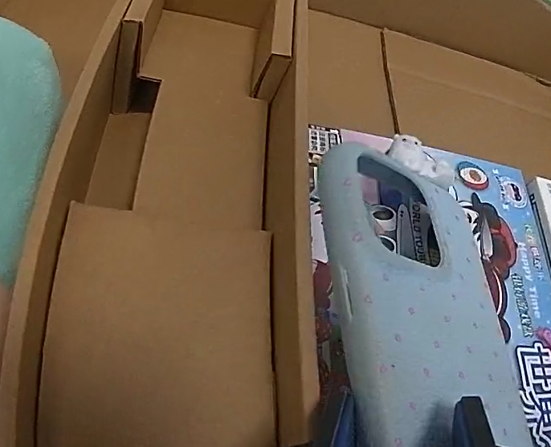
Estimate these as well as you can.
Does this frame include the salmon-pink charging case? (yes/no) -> no
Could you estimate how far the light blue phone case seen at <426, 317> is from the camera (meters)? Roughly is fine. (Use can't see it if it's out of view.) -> 0.14 m
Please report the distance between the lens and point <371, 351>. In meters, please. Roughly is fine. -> 0.12 m
